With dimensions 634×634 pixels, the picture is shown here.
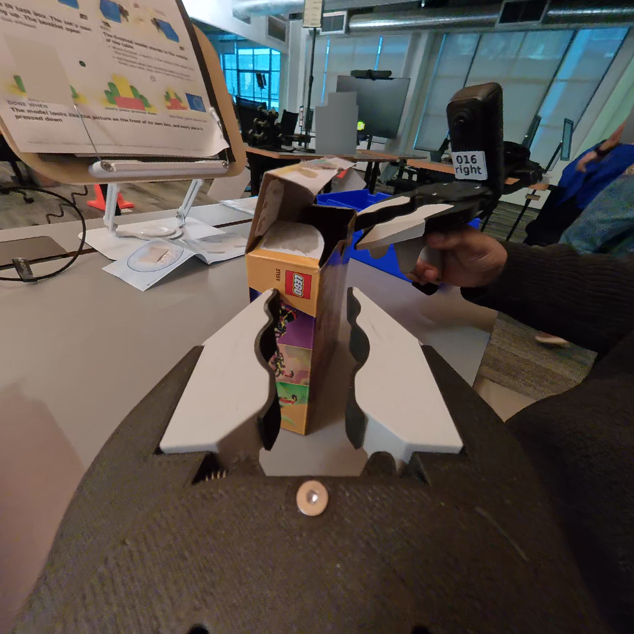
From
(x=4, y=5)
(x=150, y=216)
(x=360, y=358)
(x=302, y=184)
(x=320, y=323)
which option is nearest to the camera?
(x=360, y=358)

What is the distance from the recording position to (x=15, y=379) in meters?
0.238

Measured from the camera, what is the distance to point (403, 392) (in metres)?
0.076

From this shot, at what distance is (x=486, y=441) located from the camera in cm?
6.4

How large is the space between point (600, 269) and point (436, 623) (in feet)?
1.353

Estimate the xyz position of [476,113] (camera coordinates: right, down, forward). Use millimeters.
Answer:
(141, -180, 236)

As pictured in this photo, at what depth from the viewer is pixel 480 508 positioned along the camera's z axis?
5.2cm

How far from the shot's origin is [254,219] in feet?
0.485

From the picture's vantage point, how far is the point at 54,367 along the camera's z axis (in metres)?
0.253

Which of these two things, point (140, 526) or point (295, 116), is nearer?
point (140, 526)

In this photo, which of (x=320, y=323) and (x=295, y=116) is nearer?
(x=320, y=323)

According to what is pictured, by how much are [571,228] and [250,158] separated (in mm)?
2446

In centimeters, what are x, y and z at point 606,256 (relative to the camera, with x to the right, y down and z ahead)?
(33.6, -7.0, 30.9)

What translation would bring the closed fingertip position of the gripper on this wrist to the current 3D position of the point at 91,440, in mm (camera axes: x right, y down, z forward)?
(-172, 109, 50)

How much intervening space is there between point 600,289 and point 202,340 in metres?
0.454

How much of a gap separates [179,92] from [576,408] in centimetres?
65.0

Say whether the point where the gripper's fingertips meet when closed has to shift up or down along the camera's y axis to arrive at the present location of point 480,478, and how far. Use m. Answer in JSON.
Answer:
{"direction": "down", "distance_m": 0.049}

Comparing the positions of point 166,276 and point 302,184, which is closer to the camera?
point 302,184

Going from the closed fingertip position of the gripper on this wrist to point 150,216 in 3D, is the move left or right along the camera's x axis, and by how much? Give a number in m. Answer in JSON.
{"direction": "left", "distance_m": 0.387}

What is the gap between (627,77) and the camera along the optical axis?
12.950ft

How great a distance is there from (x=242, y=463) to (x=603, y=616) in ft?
0.835

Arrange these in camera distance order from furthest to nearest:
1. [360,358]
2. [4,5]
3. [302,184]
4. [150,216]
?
1. [150,216]
2. [4,5]
3. [302,184]
4. [360,358]

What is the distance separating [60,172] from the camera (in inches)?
12.91

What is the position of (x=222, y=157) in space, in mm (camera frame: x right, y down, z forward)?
(-173, -291, 486)

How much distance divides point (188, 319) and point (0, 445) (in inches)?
7.19

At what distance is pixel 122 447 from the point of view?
0.204 feet

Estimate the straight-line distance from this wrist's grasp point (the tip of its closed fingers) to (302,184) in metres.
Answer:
0.064
